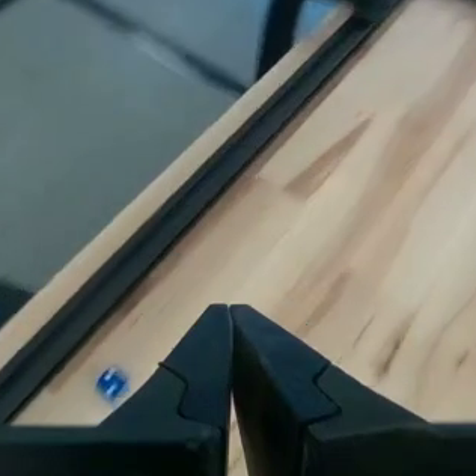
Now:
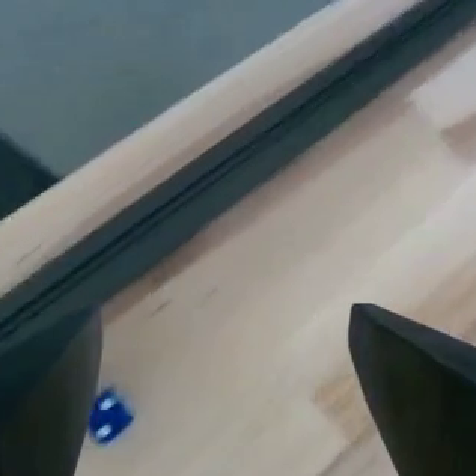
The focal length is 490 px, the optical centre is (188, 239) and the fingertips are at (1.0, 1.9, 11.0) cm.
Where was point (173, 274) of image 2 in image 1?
[138, 302]
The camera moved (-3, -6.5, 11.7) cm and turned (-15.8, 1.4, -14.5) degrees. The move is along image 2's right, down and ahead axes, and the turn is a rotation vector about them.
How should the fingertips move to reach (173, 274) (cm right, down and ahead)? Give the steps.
Same point in image 1: (138, 302)
Lens distortion: small
With the camera's turn undone = (138, 302) rotated by (15.8, -1.4, 14.5) degrees = (128, 151)
Disparity in y = 151 - 274 = -123 px
Pixels from centre = 151 - 239 = -88 px
Depth = (focal length * move down - pixels from centre * move ahead) / disparity = (490 * (-6.5) - (-88) * 11.7) / (-123) = (-3185 - (-1029.6)) / (-123) = -2155.4 / (-123) = 17.5 cm
Right of the camera = (x - centre x) * depth / focal length = (173 - 188) * 17.5 / 490 = -0.5 cm
Down from the camera = (y - centre y) * depth / focal length = (274 - 239) * 17.5 / 490 = 1.2 cm
From the fingertips = (right, down, depth) - fingertips = (-0.5, 1.2, 17.5) - (1.0, 1.9, 11.0) = (-1.5, -0.7, 6.5) cm
If I closed now, would that point be between the fingertips? no
